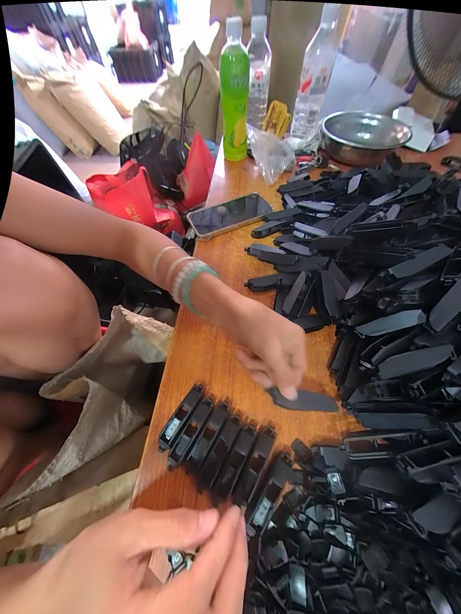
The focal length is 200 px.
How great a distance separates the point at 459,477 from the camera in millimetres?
152

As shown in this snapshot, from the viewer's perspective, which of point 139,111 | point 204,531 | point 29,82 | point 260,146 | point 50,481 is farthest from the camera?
point 29,82

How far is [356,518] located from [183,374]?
0.22 metres

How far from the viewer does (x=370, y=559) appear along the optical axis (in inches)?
6.26

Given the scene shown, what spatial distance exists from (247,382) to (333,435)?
0.11 meters

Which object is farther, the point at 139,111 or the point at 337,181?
the point at 139,111

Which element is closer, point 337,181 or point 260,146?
point 337,181

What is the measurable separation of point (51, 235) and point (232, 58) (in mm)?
476

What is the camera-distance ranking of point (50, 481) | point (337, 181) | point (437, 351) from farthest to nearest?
point (337, 181)
point (50, 481)
point (437, 351)

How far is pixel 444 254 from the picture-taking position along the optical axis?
228 millimetres

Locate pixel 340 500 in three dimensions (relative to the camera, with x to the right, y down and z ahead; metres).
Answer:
(0.100, 0.175, 0.183)

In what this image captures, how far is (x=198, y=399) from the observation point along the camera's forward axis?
234 millimetres

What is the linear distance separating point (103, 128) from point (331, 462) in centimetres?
249.7

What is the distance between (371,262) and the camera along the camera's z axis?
259mm

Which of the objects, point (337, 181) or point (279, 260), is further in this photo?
point (337, 181)

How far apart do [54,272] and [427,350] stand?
36.9 cm

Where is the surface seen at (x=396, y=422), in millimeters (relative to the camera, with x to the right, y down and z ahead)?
(159, 111, 194)

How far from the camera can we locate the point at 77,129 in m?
1.72

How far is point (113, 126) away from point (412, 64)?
224.1 centimetres

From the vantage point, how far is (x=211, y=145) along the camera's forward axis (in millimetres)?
953

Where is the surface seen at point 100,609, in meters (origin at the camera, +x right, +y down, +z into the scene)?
(-0.066, 0.153, 0.102)

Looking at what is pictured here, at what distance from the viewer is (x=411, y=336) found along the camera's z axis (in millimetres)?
217

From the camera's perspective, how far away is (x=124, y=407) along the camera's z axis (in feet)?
1.22
